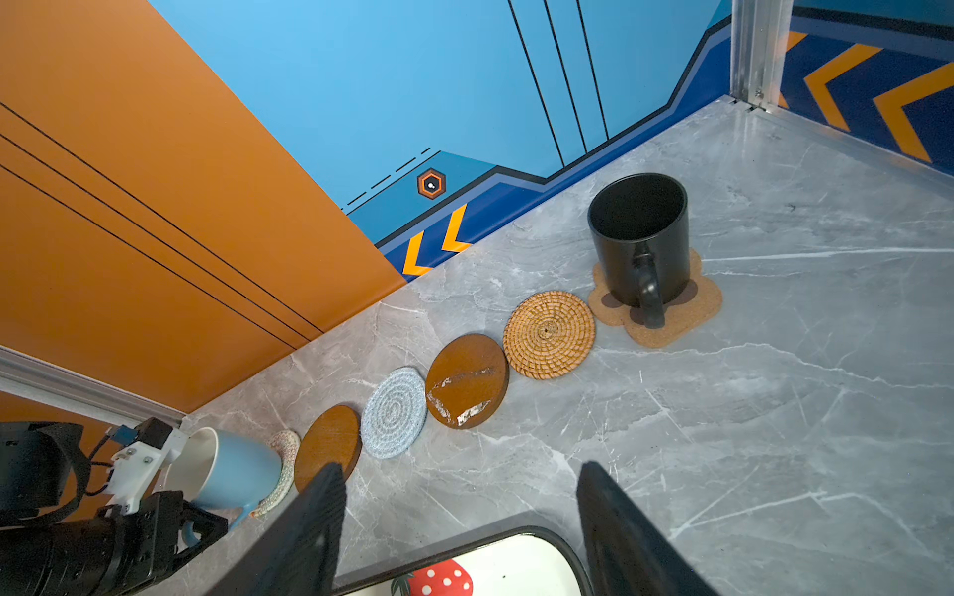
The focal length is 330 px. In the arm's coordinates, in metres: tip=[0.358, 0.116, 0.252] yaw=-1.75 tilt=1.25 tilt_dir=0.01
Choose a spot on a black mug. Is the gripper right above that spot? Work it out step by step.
Black mug: pixel (637, 216)
Where the gripper would land: (622, 559)
Error right in the image ≈ 0.106 m
Error up in the image ≈ 0.253 m
Image right, in the arm's axes = (cos(yaw), sin(yaw)) = (cos(-1.75), sin(-1.75)) = (-0.178, -0.984)
Image up, in the arm's axes = (-sin(yaw), cos(yaw)) = (0.984, -0.178)
Move = error right × image right + error up × image up = 0.106 × (-0.178, -0.984) + 0.253 × (0.984, -0.178) = (0.230, -0.149) m
New position = tip + move = (0.358, 0.116) + (0.230, -0.149) = (0.588, -0.033) m
Length of the move = √(0.230² + (-0.149)²) = 0.274 m
Lined up (within 0.02 m)? 0.274 ≥ 0.02, so no
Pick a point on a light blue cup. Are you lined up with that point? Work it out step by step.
Light blue cup: pixel (226, 470)
Where the gripper would land: (622, 559)
Error right in the image ≈ -0.406 m
Error up in the image ≈ 0.092 m
Image right, in the arm's axes = (cos(yaw), sin(yaw)) = (cos(-1.75), sin(-1.75)) = (-0.178, -0.984)
Image up, in the arm's axes = (-sin(yaw), cos(yaw)) = (0.984, -0.178)
Move = error right × image right + error up × image up = -0.406 × (-0.178, -0.984) + 0.092 × (0.984, -0.178) = (0.163, 0.383) m
New position = tip + move = (0.358, 0.116) + (0.163, 0.383) = (0.521, 0.499) m
Length of the move = √(0.163² + 0.383²) = 0.416 m
Lined up (within 0.02 m)? 0.416 ≥ 0.02, so no
